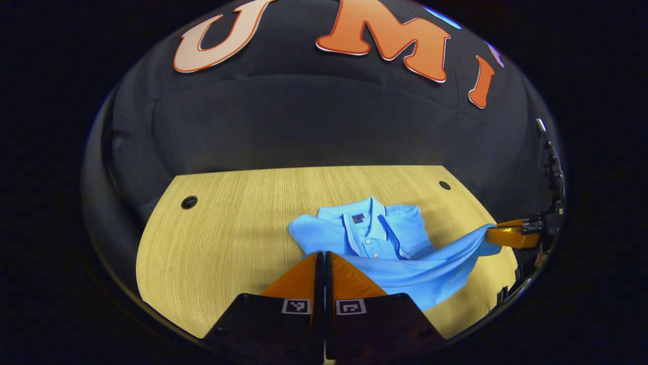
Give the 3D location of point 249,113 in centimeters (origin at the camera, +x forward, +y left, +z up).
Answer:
(31.9, 17.3, 19.5)

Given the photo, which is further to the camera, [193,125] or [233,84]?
[193,125]

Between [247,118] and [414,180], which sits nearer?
[247,118]

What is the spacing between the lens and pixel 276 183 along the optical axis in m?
0.437

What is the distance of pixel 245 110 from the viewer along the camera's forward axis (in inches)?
12.20

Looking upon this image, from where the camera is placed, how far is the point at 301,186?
0.436 m

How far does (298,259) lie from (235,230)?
0.154 m

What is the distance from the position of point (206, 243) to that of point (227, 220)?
0.267ft

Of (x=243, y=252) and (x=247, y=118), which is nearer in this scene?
(x=243, y=252)

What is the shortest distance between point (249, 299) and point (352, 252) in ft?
0.794

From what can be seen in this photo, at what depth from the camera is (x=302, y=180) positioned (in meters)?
0.458

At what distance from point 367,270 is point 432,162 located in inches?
24.55

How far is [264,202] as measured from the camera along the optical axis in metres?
0.378

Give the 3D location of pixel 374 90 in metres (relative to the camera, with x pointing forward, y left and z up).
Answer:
(0.307, -0.122, 0.256)

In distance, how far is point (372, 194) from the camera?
0.433 m

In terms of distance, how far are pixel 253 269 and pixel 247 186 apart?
0.257m

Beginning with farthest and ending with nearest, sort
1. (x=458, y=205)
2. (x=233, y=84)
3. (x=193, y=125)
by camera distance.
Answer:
(x=458, y=205)
(x=193, y=125)
(x=233, y=84)

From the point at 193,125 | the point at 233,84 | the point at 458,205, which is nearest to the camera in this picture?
the point at 233,84

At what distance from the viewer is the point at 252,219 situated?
331 mm

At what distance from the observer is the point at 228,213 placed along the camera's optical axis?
1.094ft

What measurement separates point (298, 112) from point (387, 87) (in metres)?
0.226

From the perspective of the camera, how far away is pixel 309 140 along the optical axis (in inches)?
16.17

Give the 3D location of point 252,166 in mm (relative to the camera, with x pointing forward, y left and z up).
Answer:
(455, 214, 69)
